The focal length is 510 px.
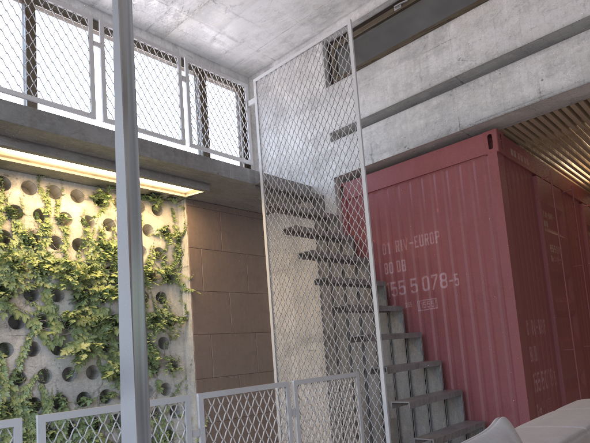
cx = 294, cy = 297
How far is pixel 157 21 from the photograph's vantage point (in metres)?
5.83

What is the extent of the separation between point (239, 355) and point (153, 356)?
1.13 metres

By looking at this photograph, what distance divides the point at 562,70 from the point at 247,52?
12.7ft

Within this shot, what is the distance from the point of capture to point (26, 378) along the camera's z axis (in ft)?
14.9

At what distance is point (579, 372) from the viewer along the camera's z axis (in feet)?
19.1

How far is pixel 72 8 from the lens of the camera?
4253mm

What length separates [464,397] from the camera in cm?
499

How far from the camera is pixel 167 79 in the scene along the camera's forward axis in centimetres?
616

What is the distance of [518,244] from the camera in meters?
5.01

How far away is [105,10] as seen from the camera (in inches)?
220

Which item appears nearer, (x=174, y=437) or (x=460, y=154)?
(x=460, y=154)

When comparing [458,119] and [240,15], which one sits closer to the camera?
[458,119]

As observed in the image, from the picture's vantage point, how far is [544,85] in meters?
4.43

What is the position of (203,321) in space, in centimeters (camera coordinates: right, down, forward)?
(-105, 28, 583)

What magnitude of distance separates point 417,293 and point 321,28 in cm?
350

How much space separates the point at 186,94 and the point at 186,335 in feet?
8.46

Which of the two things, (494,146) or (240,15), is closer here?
(494,146)

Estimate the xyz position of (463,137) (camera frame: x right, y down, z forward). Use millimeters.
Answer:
(1714, -1627, 5139)

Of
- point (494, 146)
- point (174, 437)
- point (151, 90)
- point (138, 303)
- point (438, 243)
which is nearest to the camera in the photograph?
point (138, 303)

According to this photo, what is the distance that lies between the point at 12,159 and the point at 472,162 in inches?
167

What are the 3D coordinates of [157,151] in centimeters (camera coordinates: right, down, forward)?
(-128, -135, 470)

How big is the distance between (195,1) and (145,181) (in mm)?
2130

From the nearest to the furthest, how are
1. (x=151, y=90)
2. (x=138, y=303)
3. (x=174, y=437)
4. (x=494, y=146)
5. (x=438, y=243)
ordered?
(x=138, y=303) < (x=494, y=146) < (x=438, y=243) < (x=174, y=437) < (x=151, y=90)
